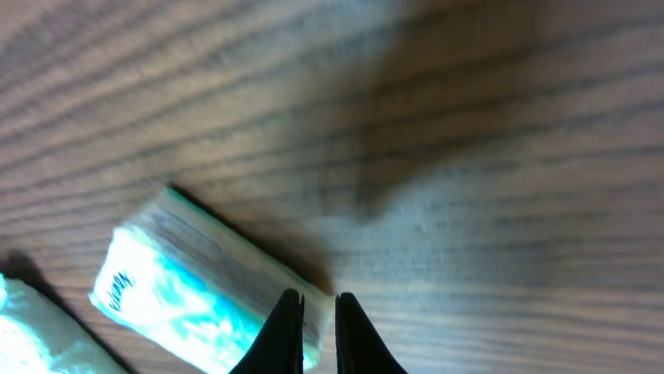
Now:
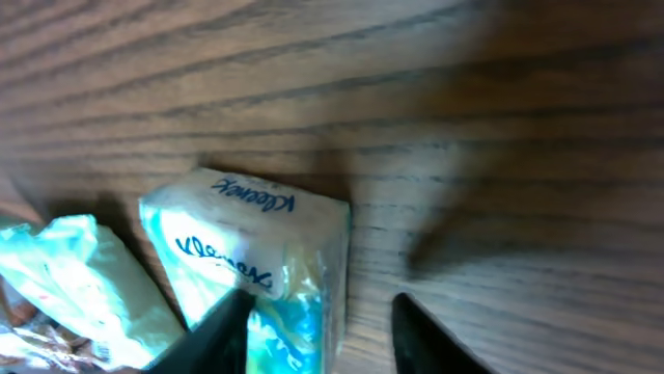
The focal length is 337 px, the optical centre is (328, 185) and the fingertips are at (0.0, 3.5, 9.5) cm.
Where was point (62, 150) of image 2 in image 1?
out of view
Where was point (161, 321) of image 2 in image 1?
[84, 352]
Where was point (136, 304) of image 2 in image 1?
[56, 341]
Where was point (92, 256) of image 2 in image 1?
[5, 305]
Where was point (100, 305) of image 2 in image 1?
[19, 348]
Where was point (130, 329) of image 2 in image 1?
[52, 364]
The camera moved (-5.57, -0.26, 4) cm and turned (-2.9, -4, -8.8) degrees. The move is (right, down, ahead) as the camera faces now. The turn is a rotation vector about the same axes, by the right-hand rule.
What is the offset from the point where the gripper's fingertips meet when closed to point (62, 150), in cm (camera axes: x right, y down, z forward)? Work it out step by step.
In image 1: out of view, so can't triangulate
Depth: about 13.2 cm
Right of the camera: about -10.6 cm
Down from the camera: about -1.4 cm
From the fingertips = (right, down, depth) - fingertips = (-10.6, -1.4, 13.2) - (0.0, 3.5, 9.5) = (-10.6, -4.9, 3.7) cm
Is that point where the fingertips would close? no
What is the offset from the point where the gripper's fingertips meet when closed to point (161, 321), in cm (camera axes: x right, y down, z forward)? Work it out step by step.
In image 1: (84, 352)
Lens distortion: small
Corrected for the turn = (84, 352) rotated by (2.9, 4, 8.8) degrees = (103, 289)
Disparity in x = 103 - 161 = -58 px
Pixels from centre = 103 - 328 = -225 px
Depth = (focal length * move right - pixels from centre * move ahead) / disparity = (337 * (-5.57) - (-225) * 4) / (-58) = (-1877.09 - (-900)) / (-58) = -977.09 / (-58) = 16.8 cm
Right of the camera = (x - centre x) * depth / focal length = (161 - 328) * 16.8 / 337 = -8.3 cm
Down from the camera = (y - centre y) * depth / focal length = (321 - 185) * 16.8 / 337 = 6.8 cm
From the fingertips = (right, down, depth) - fingertips = (-8.3, 6.8, 16.8) - (0.0, 3.5, 9.5) = (-8.3, 3.3, 7.3) cm
Is that point where the fingertips would close? no
